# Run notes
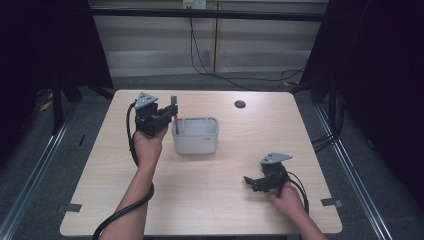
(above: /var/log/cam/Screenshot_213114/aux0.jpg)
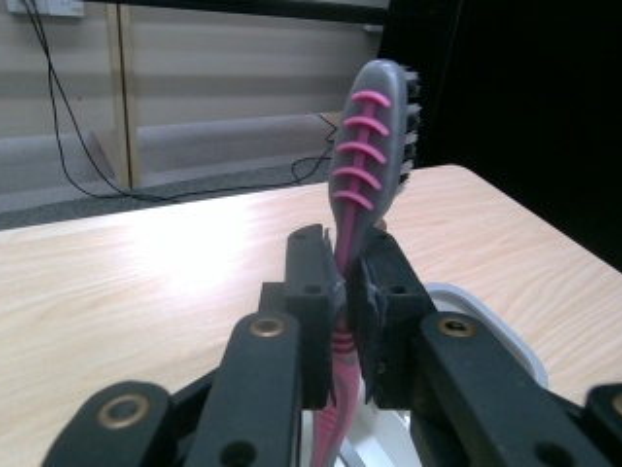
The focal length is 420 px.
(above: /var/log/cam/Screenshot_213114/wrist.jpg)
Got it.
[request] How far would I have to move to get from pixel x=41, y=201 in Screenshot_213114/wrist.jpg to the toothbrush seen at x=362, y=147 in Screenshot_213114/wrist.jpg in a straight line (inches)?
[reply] ~63.5 inches
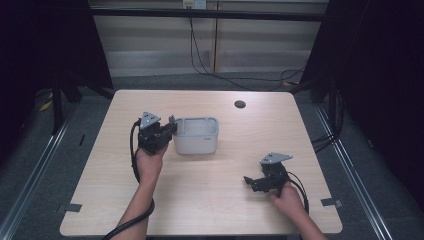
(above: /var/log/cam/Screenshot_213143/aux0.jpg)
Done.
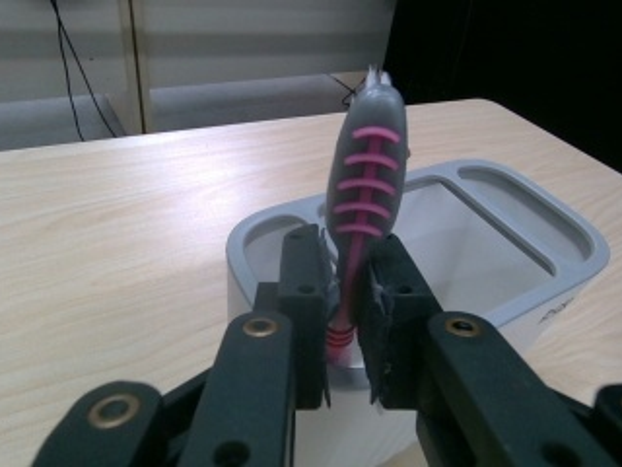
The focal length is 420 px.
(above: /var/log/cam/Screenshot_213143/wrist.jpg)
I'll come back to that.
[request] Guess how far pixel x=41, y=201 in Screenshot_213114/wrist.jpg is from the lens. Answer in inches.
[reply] ~55.2 inches
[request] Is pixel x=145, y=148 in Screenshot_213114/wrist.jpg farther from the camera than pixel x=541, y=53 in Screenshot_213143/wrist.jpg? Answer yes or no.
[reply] Yes
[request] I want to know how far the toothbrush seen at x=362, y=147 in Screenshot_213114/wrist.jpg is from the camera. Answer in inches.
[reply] ~3.4 inches
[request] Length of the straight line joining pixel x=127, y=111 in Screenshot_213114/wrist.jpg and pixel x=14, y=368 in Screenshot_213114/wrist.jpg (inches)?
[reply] ~49.8 inches
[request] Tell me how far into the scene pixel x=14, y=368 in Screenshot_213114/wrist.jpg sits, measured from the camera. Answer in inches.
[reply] ~10.5 inches
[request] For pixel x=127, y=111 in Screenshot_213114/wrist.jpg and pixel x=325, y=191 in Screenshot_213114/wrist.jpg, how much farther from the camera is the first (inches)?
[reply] ~33.5 inches
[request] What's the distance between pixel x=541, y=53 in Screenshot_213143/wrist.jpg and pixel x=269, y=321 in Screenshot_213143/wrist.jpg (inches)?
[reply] ~48.9 inches
